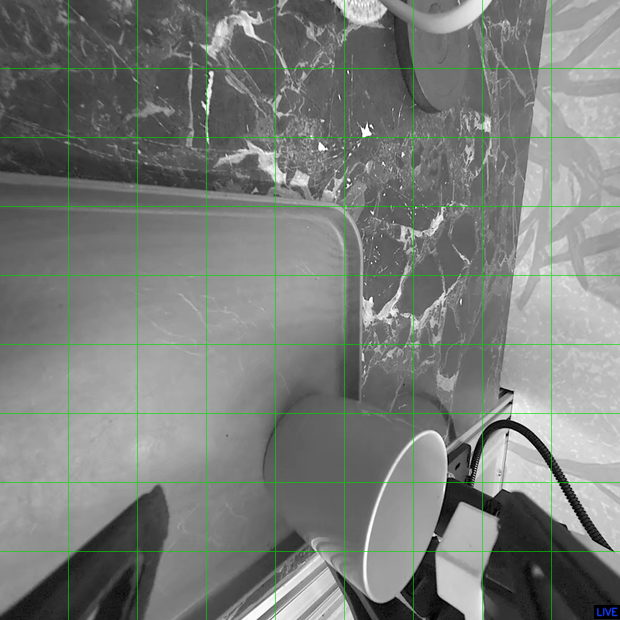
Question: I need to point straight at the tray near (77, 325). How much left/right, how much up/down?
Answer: 10 cm to the left / 2 cm up

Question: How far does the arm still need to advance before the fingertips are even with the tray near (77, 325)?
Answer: 7 cm

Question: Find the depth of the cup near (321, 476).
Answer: 19 cm

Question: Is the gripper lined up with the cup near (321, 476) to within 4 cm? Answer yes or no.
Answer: No

